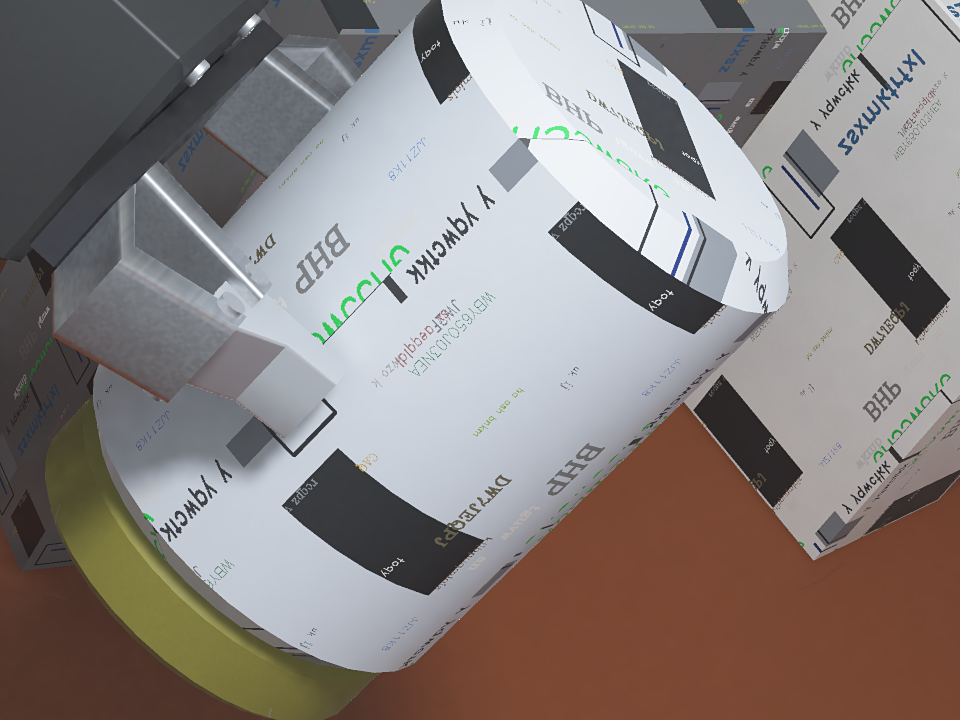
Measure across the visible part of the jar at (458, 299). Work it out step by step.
Real size ≈ 13.6 cm
Endpoints: (127, 631), (678, 80)
Apparent size = sqrt((678 - 127)^2 + (631 - 80)^2) = 779 px
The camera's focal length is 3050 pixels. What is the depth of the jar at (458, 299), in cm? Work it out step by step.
Distance = focal length * real size / apparent size = 3050 * 13.6 / 779 = 53.2 cm
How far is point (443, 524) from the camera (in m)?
0.51
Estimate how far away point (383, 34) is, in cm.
63.9
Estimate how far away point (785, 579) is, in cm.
88.5
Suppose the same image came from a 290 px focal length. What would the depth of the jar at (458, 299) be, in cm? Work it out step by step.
Distance = focal length * real size / apparent size = 290 * 13.6 / 779 = 5.1 cm
